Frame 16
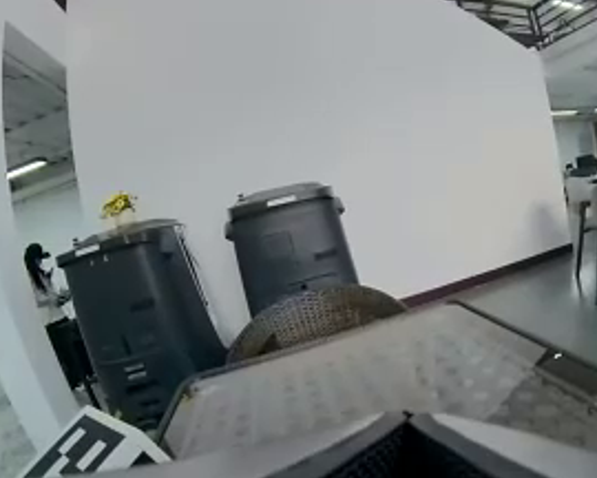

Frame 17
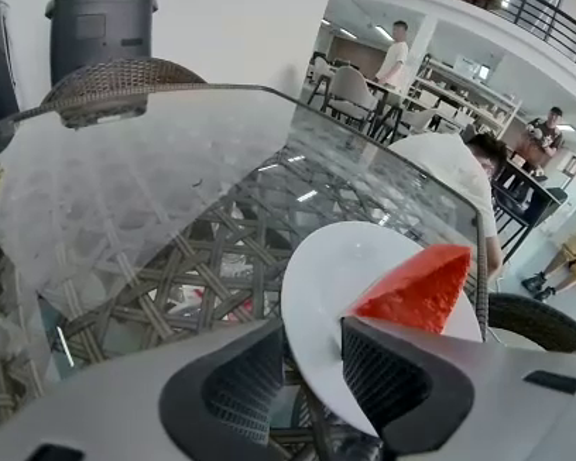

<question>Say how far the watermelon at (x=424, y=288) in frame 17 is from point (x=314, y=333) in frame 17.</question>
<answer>Approx. 7 cm</answer>
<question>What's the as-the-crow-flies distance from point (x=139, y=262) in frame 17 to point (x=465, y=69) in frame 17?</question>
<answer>Approx. 447 cm</answer>
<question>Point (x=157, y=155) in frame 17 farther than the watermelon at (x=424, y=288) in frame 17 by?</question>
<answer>Approx. 10 cm</answer>
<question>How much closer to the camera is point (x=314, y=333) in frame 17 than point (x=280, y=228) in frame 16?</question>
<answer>139 cm</answer>
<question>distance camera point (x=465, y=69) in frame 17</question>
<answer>Approx. 220 cm</answer>
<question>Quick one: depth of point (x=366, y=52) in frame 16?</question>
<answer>Approx. 209 cm</answer>
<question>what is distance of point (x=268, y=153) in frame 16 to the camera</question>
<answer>Approx. 208 cm</answer>
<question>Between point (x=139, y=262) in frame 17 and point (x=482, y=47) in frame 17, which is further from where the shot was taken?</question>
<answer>Point (x=482, y=47) in frame 17</answer>
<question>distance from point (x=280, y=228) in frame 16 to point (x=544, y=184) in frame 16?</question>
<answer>Approx. 234 cm</answer>
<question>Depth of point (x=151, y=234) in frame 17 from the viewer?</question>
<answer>Approx. 14 cm</answer>
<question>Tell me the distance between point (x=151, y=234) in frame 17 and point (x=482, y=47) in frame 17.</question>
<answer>Approx. 473 cm</answer>
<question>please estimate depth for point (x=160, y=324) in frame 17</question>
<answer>Approx. 10 cm</answer>
